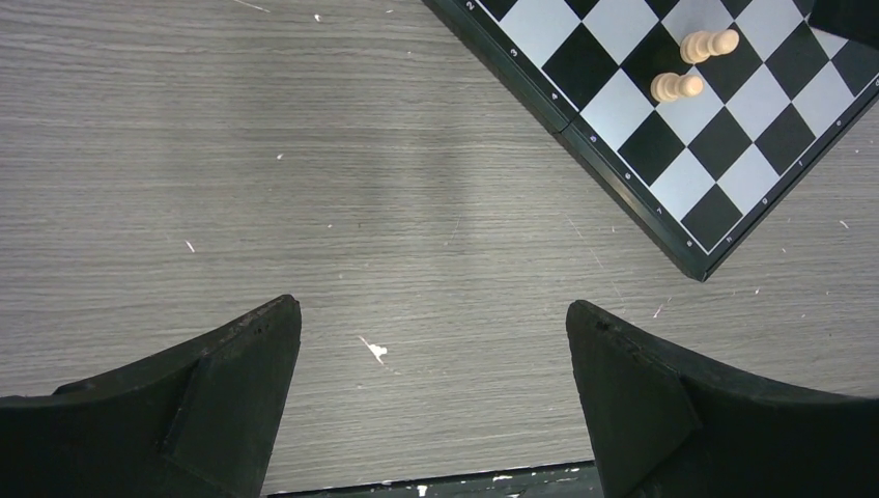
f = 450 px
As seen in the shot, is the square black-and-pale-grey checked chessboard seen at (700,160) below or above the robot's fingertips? Above
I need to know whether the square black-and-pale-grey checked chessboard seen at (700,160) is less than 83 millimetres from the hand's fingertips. No
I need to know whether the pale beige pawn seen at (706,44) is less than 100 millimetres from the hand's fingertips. No
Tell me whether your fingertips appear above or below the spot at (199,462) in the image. Above
